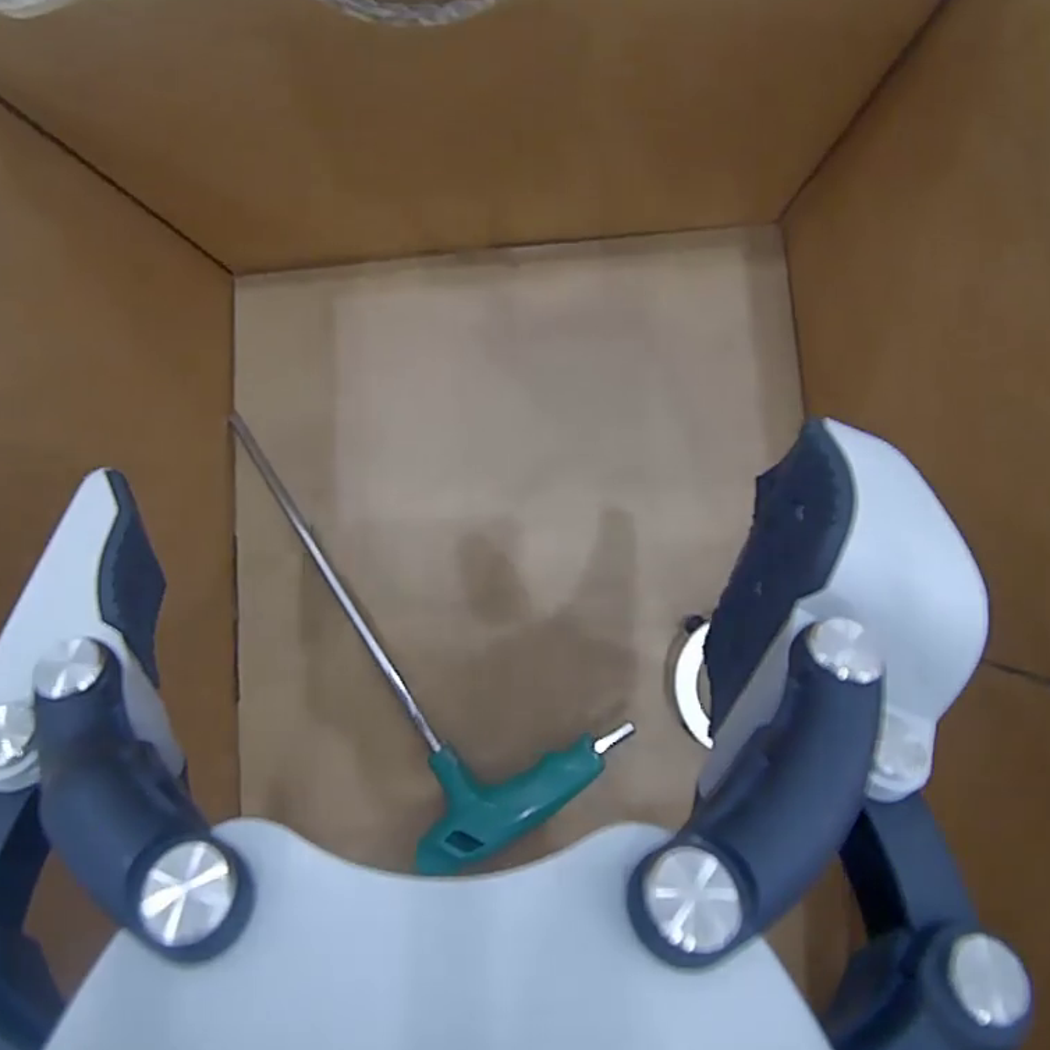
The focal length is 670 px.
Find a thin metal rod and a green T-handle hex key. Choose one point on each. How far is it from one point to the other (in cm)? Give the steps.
Thin metal rod: pixel (398, 685), depth ~ 24.6 cm
Green T-handle hex key: pixel (485, 818), depth ~ 22.4 cm
Difference across the image ~ 5.0 cm
Depth difference = 24.6 - 22.4 = 2.2 cm
Total distance = sqrt(difference across the image**2 + depth difference**2) = sqrt(5.0**2 + 2.2**2) = 5.5 cm
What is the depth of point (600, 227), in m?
0.25
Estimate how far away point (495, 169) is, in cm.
20.7
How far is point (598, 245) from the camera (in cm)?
25.7
